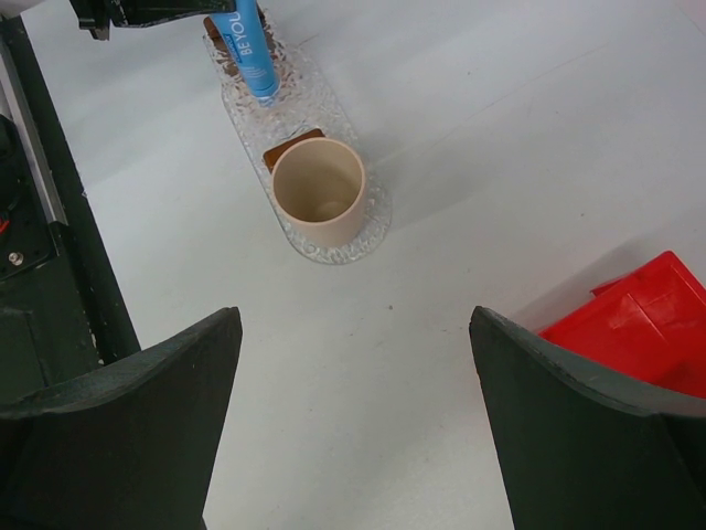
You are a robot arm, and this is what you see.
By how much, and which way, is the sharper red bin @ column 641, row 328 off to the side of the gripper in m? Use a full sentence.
Centering the tool tip on the sharper red bin calls for a sideways translation of 0.269 m right.
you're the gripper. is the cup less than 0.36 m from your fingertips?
Yes
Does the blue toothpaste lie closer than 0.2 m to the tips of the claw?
No
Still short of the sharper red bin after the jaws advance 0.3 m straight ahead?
No
